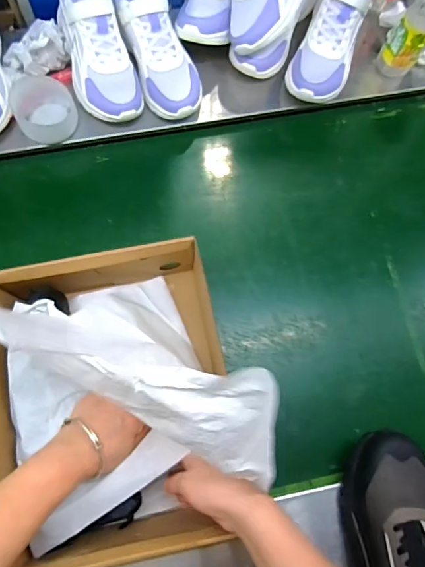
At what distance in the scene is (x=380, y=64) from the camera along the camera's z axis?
0.705 metres

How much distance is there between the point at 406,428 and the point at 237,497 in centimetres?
31.8

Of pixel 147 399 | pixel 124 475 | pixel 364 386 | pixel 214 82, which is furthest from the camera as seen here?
pixel 214 82

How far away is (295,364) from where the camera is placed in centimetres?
59.8

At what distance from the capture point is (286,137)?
0.694m

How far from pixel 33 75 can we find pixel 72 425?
1.723 feet

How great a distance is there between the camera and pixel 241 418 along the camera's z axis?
0.323 meters

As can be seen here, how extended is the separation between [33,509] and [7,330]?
0.161 meters

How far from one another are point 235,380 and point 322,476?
0.360 metres

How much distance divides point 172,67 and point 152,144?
118mm

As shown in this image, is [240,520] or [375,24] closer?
[240,520]

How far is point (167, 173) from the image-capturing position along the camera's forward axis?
2.181 ft

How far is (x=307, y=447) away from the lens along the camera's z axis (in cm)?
58.0

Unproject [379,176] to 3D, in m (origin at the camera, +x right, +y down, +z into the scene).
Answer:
(0.269, -0.174, 0.694)

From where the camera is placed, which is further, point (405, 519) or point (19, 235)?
point (19, 235)

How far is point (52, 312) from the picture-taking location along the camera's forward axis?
0.474m

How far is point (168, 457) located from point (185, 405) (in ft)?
0.564

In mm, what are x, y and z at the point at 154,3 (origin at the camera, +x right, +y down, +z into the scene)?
(-84, -399, 583)

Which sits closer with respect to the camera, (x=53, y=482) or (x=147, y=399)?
(x=147, y=399)

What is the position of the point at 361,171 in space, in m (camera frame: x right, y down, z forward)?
(0.240, -0.182, 0.691)

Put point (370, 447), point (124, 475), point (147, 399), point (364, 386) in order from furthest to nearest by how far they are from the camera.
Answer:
point (364, 386) > point (370, 447) > point (124, 475) > point (147, 399)

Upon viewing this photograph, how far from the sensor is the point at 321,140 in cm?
69.5

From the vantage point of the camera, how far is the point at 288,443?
1.858 ft
